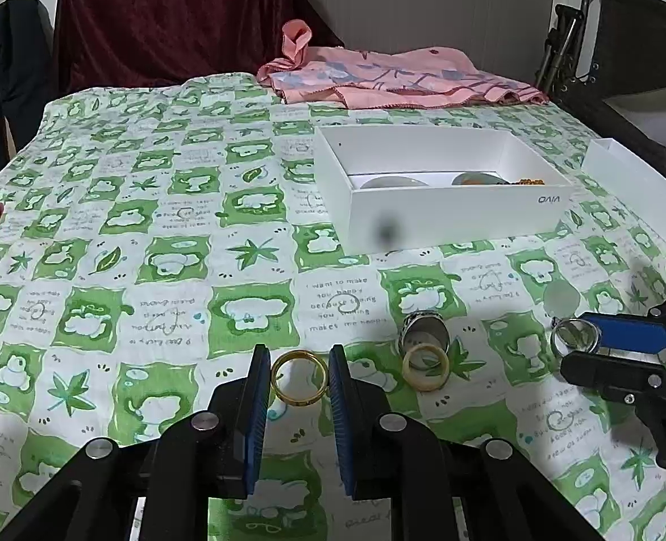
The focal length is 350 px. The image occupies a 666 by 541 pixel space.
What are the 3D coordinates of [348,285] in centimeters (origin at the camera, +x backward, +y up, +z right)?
(-19.3, -0.8, 0.9)

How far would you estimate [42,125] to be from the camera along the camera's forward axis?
1.385ft

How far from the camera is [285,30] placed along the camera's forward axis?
0.48 meters

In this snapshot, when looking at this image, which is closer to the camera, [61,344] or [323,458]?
[323,458]

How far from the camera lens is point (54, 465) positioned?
0.10 metres

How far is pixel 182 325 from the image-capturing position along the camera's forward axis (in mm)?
165

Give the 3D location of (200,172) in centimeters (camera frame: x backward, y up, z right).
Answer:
(-27.5, 8.4, -11.1)

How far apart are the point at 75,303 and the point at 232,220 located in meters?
0.12

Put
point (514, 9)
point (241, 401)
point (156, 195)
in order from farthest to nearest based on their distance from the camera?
point (514, 9) → point (156, 195) → point (241, 401)

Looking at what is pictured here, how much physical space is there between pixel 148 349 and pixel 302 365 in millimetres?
77

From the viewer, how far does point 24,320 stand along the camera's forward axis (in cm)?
15.1

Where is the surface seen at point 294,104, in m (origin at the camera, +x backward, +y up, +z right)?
(-0.402, 0.208, -0.045)

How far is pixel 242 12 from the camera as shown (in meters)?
0.45

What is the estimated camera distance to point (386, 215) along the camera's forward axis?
196mm

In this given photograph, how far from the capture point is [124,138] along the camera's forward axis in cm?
33.9

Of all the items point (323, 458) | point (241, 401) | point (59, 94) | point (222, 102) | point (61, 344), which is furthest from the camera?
point (59, 94)

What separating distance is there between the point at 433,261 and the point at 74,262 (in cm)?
23.8

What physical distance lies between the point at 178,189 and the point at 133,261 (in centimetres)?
8.5

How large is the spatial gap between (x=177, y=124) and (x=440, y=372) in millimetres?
380

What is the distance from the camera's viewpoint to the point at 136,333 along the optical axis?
15.8 cm

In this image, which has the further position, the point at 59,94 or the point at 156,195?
the point at 59,94

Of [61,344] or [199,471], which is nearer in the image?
[199,471]

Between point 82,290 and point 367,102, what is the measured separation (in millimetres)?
369
